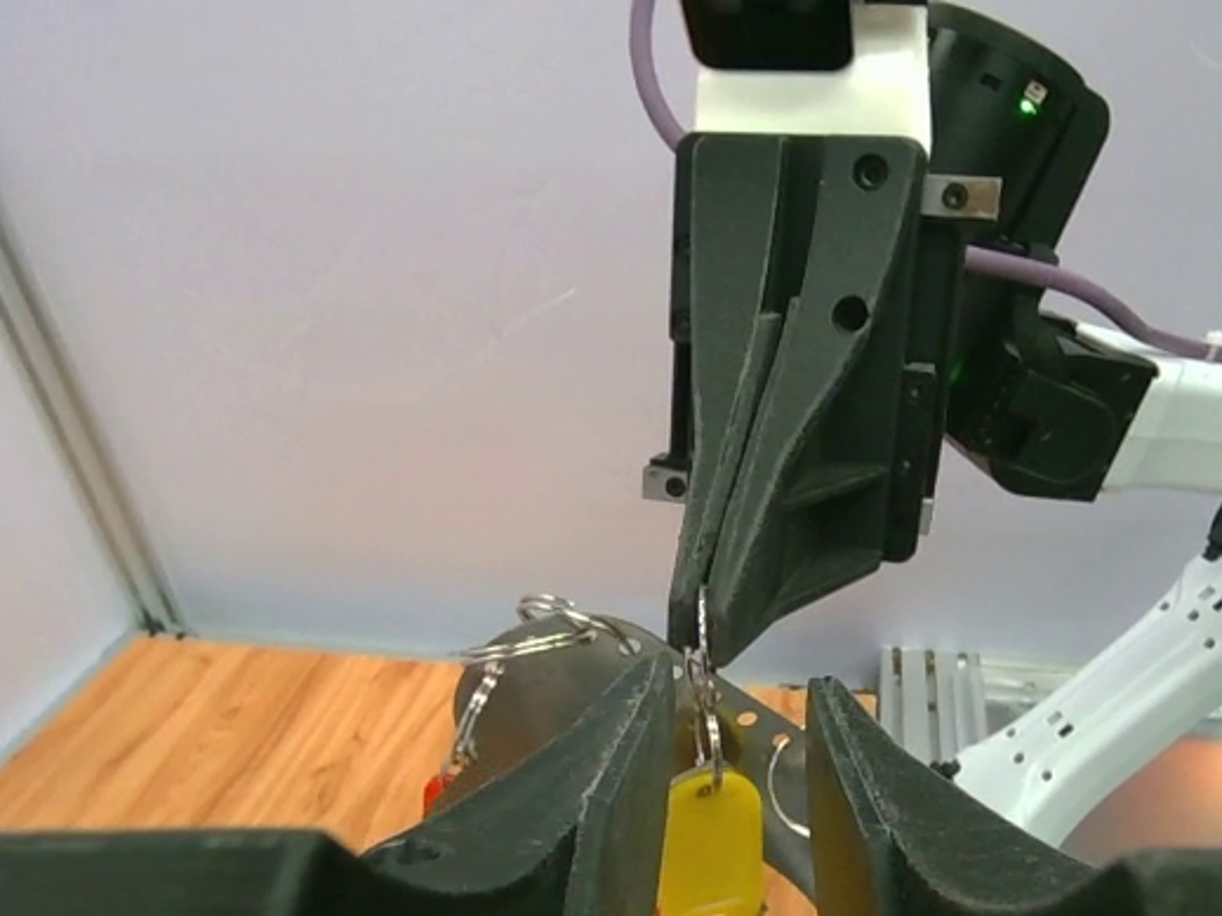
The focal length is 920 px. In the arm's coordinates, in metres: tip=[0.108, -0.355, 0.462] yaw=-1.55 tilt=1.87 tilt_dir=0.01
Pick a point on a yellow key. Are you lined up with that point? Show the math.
Yellow key: at (712, 853)
Going straight down, the gripper lands at: (740, 898)
Offset right in the picture: about -0.006 m
Offset up in the picture: about 0.004 m
Picture right, in the arm's axes = (cos(yaw), sin(yaw)) = (cos(-1.55), sin(-1.55)) = (0.021, -1.000)
Picture up, in the arm's axes = (-sin(yaw), cos(yaw)) = (1.000, 0.021)
Move = offset right * picture right + offset up * picture up = -0.006 * (0.021, -1.000) + 0.004 * (1.000, 0.021) = (0.004, 0.006) m
Target = tip + move = (0.108, -0.355) + (0.004, 0.006) = (0.112, -0.349) m
Length of the move = sqrt(0.004^2 + 0.006^2) = 0.007 m
Lined up (within 0.02 m)? 0.007 < 0.02, so yes
